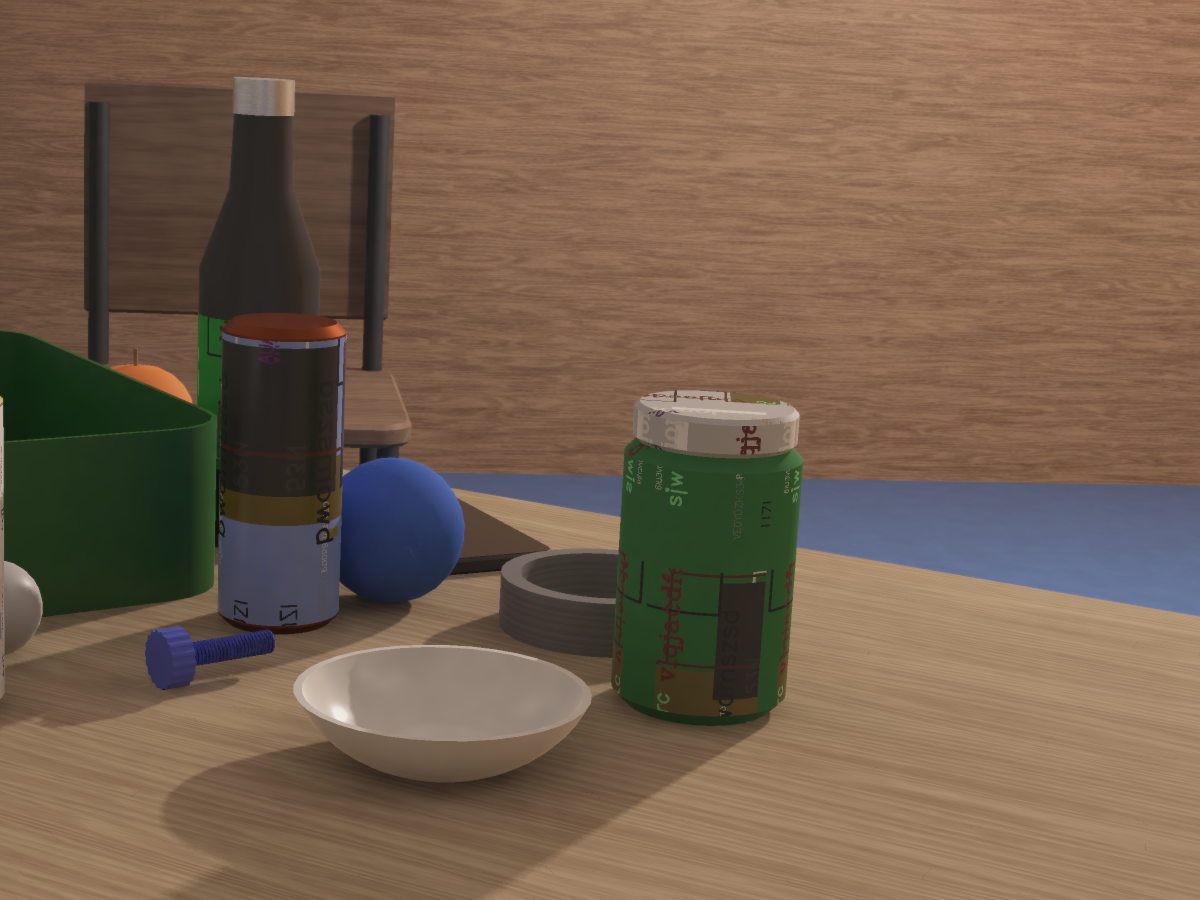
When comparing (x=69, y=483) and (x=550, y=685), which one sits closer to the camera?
(x=550, y=685)

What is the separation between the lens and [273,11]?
4.133m

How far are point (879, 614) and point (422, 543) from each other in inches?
8.74

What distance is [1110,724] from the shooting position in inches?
32.69

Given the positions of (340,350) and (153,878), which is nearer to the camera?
(153,878)

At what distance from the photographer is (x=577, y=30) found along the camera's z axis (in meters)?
4.240

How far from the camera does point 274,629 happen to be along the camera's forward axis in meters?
0.884

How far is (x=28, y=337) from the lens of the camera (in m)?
1.141

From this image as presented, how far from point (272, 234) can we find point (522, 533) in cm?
19.8

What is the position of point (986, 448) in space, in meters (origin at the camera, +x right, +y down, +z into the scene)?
(0.865, -0.003, 4.583)

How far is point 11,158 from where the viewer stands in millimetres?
4110

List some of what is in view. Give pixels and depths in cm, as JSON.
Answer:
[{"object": "can", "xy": [281, 471], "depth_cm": 86.9}, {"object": "ball", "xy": [398, 530], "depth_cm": 90.9}]

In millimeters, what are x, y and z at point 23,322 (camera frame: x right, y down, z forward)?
(-1177, -260, 4181)

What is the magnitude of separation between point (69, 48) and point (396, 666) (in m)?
3.549

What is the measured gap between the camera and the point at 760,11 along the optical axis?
14.087ft

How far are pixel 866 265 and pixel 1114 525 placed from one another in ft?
2.519

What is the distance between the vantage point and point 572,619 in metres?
0.879

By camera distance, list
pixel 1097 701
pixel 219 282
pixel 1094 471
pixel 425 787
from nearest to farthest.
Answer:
pixel 425 787 → pixel 1097 701 → pixel 219 282 → pixel 1094 471
